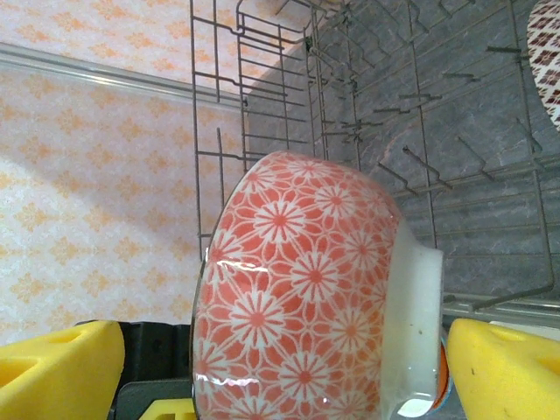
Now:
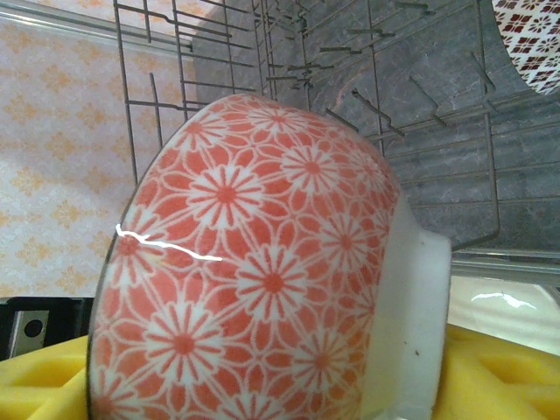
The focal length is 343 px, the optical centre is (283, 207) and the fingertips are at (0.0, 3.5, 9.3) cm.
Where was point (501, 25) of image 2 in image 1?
[544, 98]
